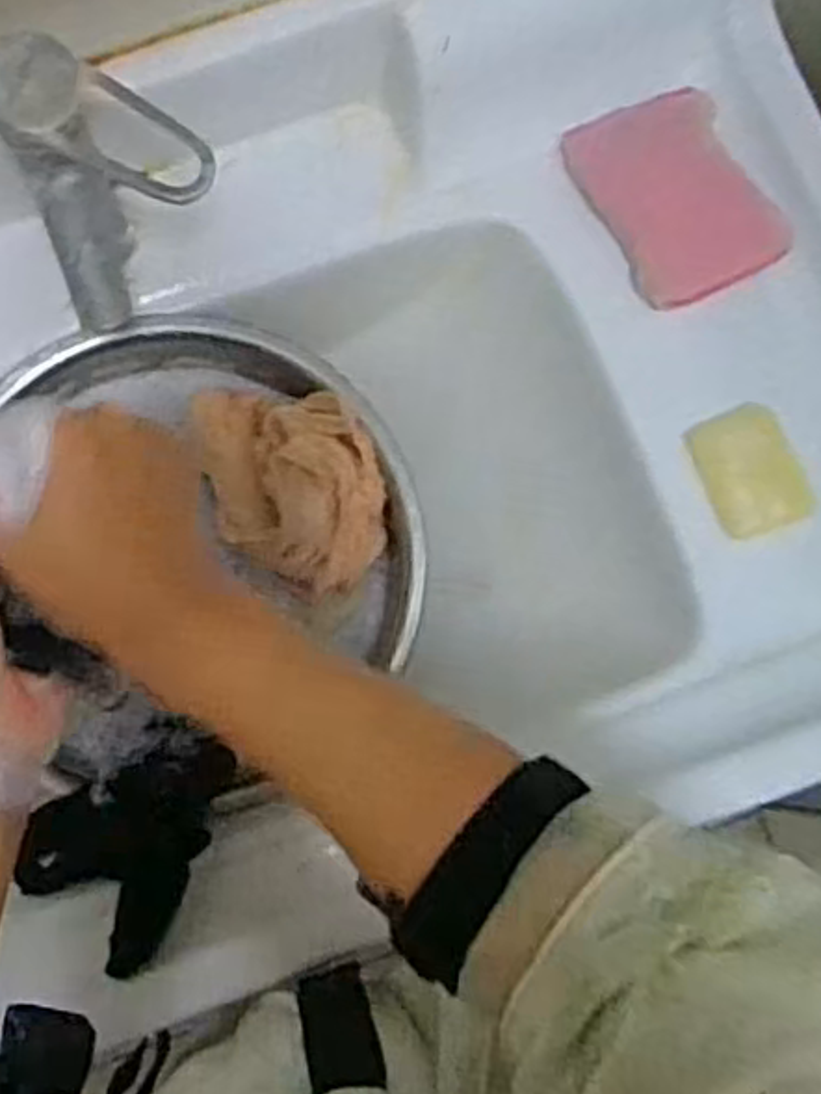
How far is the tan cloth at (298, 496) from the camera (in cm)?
65.3
